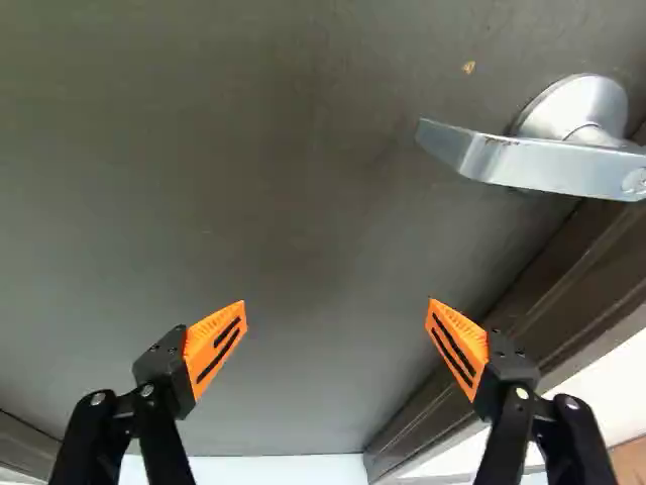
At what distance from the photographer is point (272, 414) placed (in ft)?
1.750

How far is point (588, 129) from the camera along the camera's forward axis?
6.18 inches

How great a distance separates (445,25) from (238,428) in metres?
0.791

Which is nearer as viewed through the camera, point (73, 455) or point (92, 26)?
point (73, 455)

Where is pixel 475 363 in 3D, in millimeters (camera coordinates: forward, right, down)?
(122, 73, 57)

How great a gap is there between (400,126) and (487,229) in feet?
0.448

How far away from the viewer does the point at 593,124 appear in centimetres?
15.9

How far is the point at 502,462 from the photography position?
0.079 metres

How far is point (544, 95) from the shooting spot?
0.159 meters

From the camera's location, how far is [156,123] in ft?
0.547

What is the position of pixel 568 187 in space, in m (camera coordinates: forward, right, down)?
(0.129, 0.130, -0.035)

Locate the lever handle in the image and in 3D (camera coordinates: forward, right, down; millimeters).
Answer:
(565, 165), at (122, 121, -45)

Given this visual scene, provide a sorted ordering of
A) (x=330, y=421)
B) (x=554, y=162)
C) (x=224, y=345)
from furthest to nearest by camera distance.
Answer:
(x=330, y=421)
(x=224, y=345)
(x=554, y=162)

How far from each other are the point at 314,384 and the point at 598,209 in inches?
17.72

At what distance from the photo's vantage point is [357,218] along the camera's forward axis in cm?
22.0

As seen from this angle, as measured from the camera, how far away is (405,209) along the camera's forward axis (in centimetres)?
21.5

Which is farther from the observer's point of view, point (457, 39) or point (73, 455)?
point (457, 39)

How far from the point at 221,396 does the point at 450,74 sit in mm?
583
